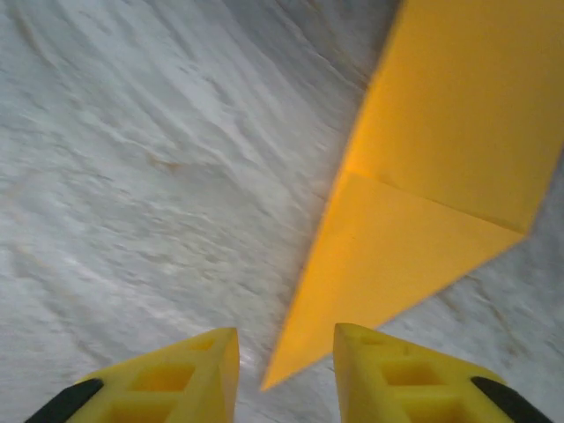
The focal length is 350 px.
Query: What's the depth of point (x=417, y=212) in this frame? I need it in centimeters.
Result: It's roughly 14.4 centimeters from the lens.
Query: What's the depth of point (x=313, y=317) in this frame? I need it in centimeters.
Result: It's roughly 14.5 centimeters from the lens.
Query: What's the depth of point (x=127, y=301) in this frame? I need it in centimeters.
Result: It's roughly 13.1 centimeters from the lens.
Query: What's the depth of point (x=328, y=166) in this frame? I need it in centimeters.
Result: It's roughly 13.7 centimeters from the lens.
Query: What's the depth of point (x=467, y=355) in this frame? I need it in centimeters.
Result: It's roughly 16.2 centimeters from the lens.
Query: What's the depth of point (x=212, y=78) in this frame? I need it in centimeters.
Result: It's roughly 12.5 centimeters from the lens.
